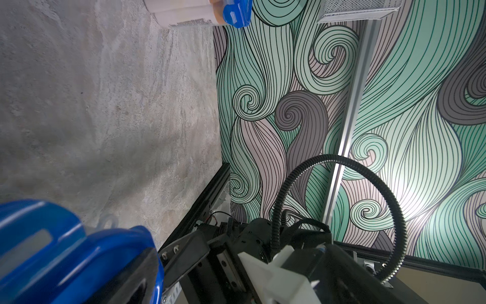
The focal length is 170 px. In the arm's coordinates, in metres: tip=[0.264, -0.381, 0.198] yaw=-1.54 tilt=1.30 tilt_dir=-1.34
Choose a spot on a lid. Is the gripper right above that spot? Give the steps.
Lid: at (237, 12)
Where the gripper would land: (23, 200)
Error right in the image ≈ 0.182 m
Error up in the image ≈ 0.184 m
Image right, in the arm's axes = (cos(yaw), sin(yaw)) = (cos(-1.54), sin(-1.54)) = (0.031, -1.000)
Image up, in the arm's axes = (-sin(yaw), cos(yaw)) = (1.000, 0.031)
Move = error right × image right + error up × image up = 0.182 × (0.031, -1.000) + 0.184 × (1.000, 0.031) = (0.190, -0.176) m
Target = tip + move = (0.264, -0.381) + (0.190, -0.176) = (0.454, -0.557) m
Distance to move = √(0.190² + (-0.176)²) = 0.259 m
Lined up (within 0.02 m)? 0.259 ≥ 0.02, so no
